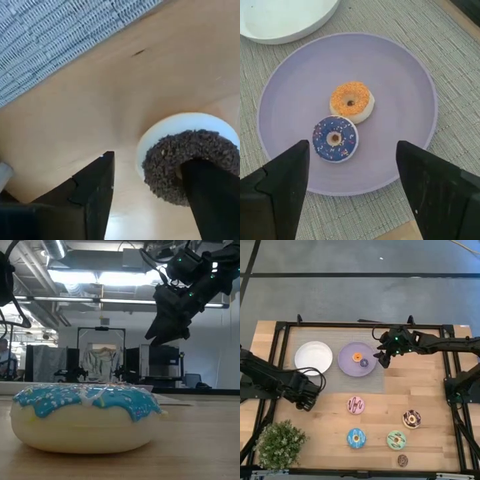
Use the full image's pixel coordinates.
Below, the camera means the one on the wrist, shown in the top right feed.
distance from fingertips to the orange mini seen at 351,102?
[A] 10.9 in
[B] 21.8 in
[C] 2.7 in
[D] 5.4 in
D
